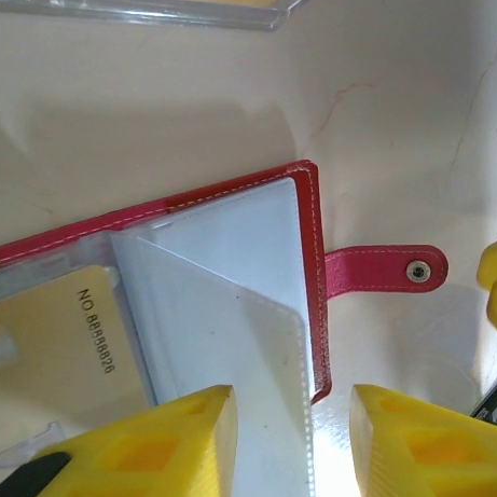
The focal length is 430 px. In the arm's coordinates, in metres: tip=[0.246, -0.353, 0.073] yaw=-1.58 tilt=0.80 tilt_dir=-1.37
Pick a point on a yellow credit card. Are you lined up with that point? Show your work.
Yellow credit card: pixel (59, 346)
Spot straight below the gripper: (168, 327)
Error right in the image ≈ -0.031 m
Error up in the image ≈ 0.009 m (measured in the arm's xy plane; from this camera angle, the point appears below the landing spot)
Image right, in the arm's axes = (cos(yaw), sin(yaw)) = (cos(-1.58), sin(-1.58)) = (-0.009, -1.000)
Image up, in the arm's axes = (-sin(yaw), cos(yaw)) = (1.000, -0.009)
Move = error right × image right + error up × image up = -0.031 × (-0.009, -1.000) + 0.009 × (1.000, -0.009) = (0.009, 0.031) m
Target = tip + move = (0.246, -0.353) + (0.009, 0.031) = (0.255, -0.322) m
Distance to move = √(0.009² + 0.031²) = 0.032 m
Lined up (within 0.02 m)? 0.032 ≥ 0.02, so no
